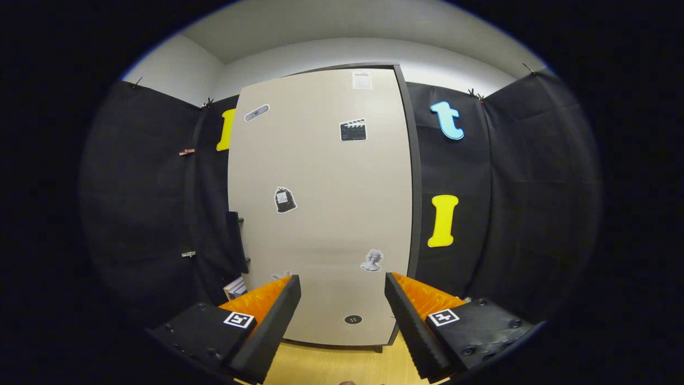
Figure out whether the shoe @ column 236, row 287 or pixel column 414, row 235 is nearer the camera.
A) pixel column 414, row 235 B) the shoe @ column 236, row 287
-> A) pixel column 414, row 235
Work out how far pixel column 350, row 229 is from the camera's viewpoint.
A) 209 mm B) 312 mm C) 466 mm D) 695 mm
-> B) 312 mm
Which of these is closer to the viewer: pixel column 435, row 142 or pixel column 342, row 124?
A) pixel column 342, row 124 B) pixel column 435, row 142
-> A) pixel column 342, row 124
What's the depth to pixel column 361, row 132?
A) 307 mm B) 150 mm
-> A) 307 mm
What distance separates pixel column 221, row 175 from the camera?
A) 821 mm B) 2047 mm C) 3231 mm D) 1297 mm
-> A) 821 mm
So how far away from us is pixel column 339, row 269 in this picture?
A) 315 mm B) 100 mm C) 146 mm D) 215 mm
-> A) 315 mm
